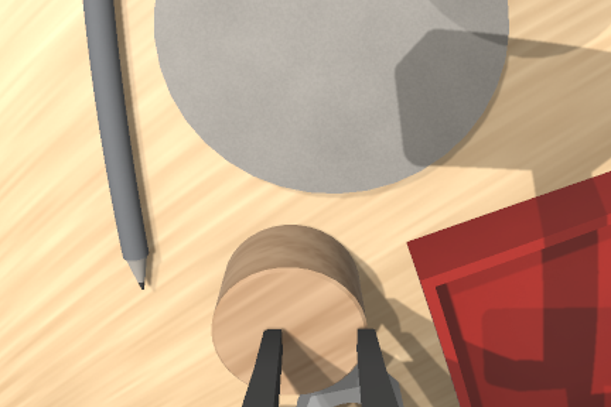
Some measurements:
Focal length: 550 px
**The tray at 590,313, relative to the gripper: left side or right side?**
Should be right.

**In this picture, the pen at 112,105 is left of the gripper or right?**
left

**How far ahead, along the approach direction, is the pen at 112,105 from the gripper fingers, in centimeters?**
Approximately 2.1 centimeters.

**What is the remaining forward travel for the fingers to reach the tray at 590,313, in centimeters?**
Looks like 2.6 centimeters.

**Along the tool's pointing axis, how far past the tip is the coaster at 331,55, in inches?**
1.0 inches or so.

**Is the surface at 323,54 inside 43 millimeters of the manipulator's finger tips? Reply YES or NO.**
NO.

